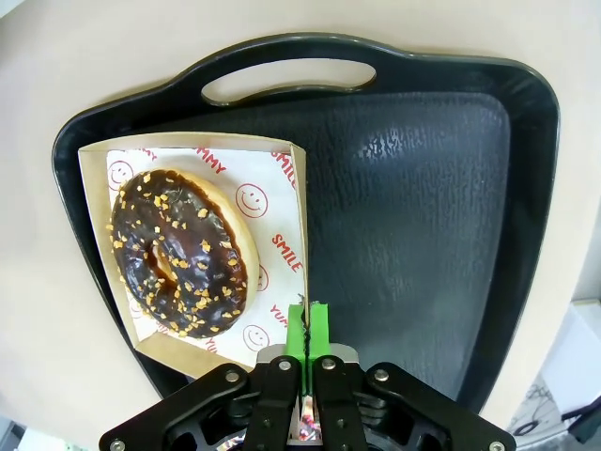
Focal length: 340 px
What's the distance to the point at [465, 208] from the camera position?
19.2 centimetres

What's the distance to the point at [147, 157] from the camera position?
15.1 centimetres

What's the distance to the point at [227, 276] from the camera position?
14.3 centimetres

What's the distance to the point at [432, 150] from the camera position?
17.7 centimetres

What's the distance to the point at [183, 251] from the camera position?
14.3 centimetres

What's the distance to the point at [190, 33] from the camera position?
15.0 centimetres

